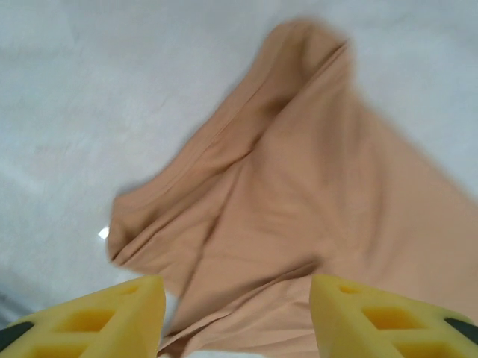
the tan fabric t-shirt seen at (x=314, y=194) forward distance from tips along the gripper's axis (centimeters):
12.7
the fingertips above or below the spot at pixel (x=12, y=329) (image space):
above
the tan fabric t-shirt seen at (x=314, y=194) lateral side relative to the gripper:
right
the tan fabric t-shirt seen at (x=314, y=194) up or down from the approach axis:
down
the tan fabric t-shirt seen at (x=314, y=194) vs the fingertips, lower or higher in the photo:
higher
